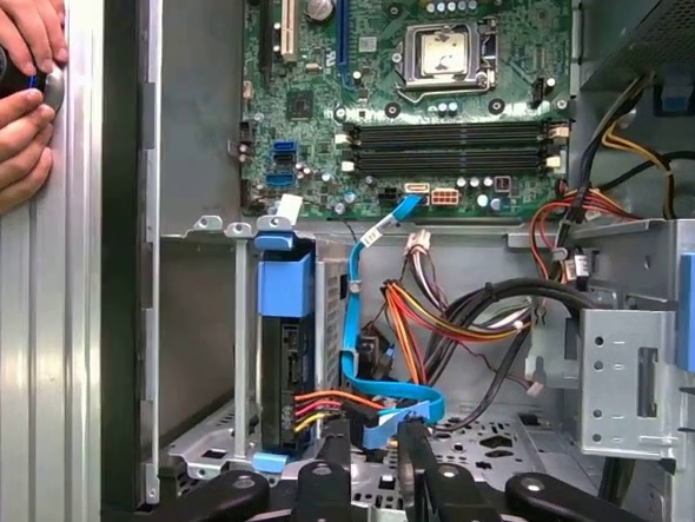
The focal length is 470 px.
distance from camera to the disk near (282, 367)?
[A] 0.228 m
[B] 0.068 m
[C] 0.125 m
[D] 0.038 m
A

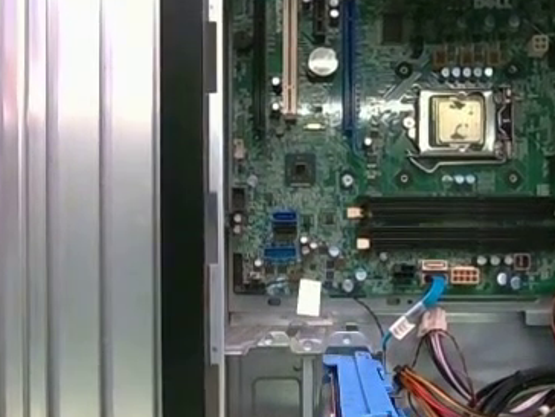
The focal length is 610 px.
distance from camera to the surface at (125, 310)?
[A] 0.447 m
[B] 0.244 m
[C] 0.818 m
A

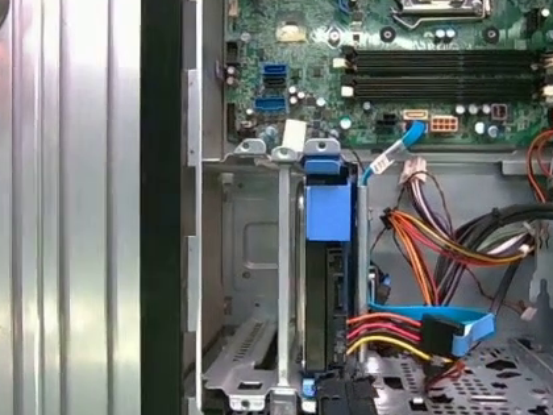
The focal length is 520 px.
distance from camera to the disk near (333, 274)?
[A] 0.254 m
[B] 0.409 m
A

